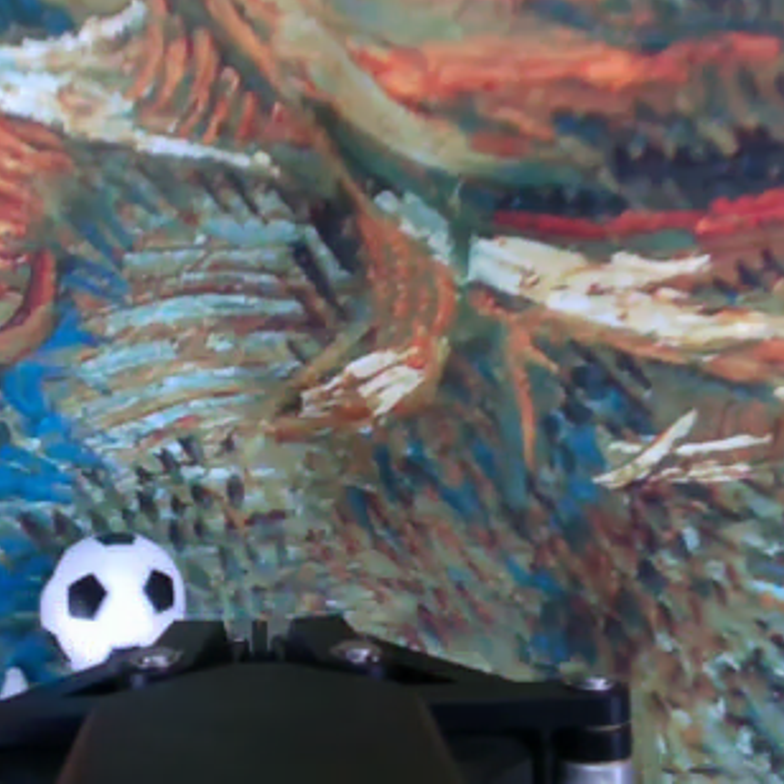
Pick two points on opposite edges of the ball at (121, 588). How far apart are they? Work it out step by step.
Actual span ≈ 3.6 cm
Opposite edges: (43, 628), (173, 563)
Apparent span = sqrt((173 - 43)^2 + (628 - 563)^2) = 145 px
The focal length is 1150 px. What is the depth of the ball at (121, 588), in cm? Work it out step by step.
Distance = focal length * actual span / apparent span = 1150 * 3.6 / 145 = 28.6 cm
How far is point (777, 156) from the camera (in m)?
0.302
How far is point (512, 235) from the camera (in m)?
0.300
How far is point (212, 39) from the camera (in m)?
0.288
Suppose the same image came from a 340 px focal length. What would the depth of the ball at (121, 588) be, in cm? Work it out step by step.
Distance = focal length * actual span / apparent span = 340 * 3.6 / 145 = 8.4 cm
